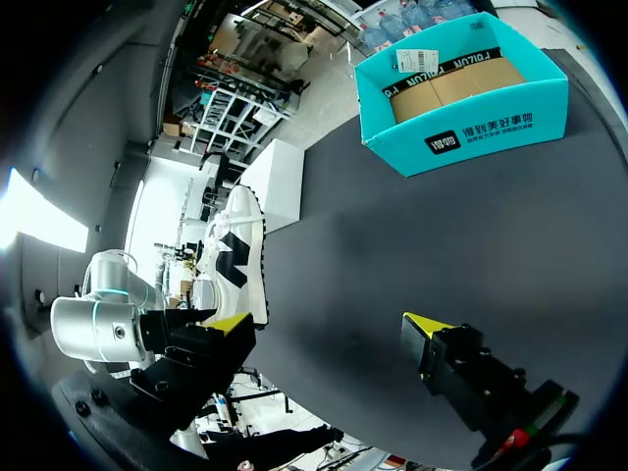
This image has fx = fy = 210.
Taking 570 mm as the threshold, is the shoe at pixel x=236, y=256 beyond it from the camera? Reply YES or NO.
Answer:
NO
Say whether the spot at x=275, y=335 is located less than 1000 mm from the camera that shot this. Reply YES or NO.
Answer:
YES
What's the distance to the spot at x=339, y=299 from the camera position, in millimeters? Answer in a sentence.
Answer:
The range from the camera to the spot at x=339, y=299 is 523 mm.
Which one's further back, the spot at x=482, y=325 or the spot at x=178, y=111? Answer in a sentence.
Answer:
Between the spot at x=482, y=325 and the spot at x=178, y=111, the object deeper in the scene is the spot at x=178, y=111.
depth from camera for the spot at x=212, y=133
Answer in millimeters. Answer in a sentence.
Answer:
By my estimate, the spot at x=212, y=133 is 3956 mm from the camera.
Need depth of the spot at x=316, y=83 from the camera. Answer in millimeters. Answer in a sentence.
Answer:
The spot at x=316, y=83 appears at a camera distance of 2638 mm.
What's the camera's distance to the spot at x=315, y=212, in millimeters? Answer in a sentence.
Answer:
In this image, the depth of the spot at x=315, y=212 is roughly 661 mm.
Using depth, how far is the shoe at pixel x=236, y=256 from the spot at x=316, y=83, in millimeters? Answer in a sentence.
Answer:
The distance from the shoe at pixel x=236, y=256 to the spot at x=316, y=83 is 3475 mm.
